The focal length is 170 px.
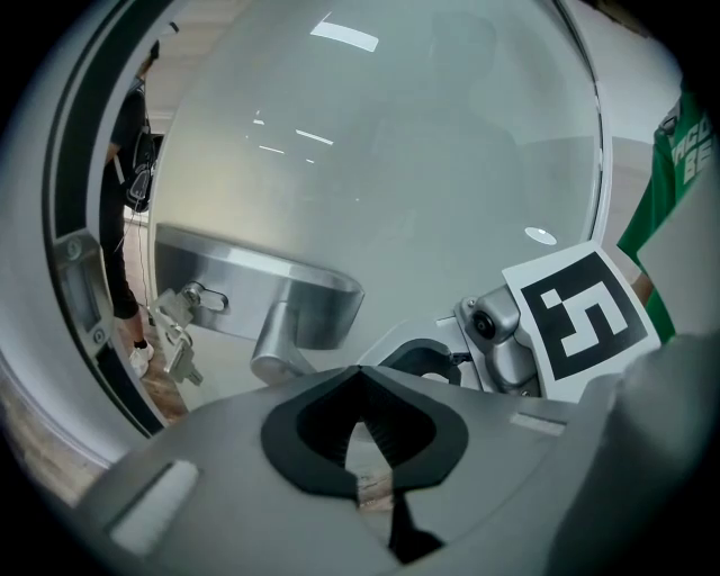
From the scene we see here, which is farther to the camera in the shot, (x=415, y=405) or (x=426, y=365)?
(x=426, y=365)

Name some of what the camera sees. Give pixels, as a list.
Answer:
- round stem (279, 343)
- person (129, 181)

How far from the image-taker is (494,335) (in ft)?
0.270

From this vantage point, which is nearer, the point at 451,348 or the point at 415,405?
the point at 415,405

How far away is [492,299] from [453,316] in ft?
0.123

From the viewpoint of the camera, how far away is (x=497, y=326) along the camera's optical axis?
7.9 centimetres

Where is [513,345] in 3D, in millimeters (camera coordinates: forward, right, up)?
(78, 90, -37)

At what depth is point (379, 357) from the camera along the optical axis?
11.9 cm

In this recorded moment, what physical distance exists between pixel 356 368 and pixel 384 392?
0.090 feet

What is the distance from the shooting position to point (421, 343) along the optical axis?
11.6 centimetres

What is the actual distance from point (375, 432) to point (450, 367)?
0.217 ft

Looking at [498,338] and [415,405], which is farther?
[498,338]

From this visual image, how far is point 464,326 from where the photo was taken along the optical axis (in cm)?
10.8

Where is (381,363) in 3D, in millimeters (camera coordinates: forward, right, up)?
(117, 15, -59)

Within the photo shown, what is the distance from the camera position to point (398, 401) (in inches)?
2.59

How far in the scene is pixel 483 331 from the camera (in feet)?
0.294

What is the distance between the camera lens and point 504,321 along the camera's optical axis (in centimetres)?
7.7

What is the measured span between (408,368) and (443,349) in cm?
3.2
